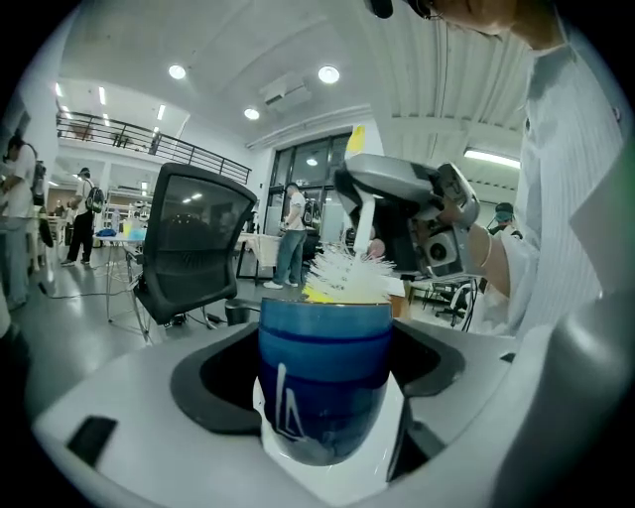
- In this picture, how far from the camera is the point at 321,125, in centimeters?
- 405.4 centimeters
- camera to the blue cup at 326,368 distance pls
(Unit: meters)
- 0.057 meters
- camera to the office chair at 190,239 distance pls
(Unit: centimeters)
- 51.0 centimeters
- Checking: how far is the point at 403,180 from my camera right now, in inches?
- 3.9 inches
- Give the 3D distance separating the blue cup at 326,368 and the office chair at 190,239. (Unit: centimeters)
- 71.2 centimeters
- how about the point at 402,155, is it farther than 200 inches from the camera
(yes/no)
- no
